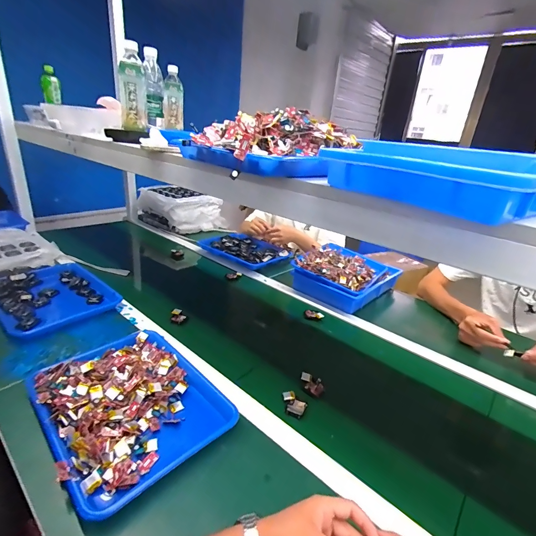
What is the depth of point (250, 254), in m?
1.30
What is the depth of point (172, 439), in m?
0.54
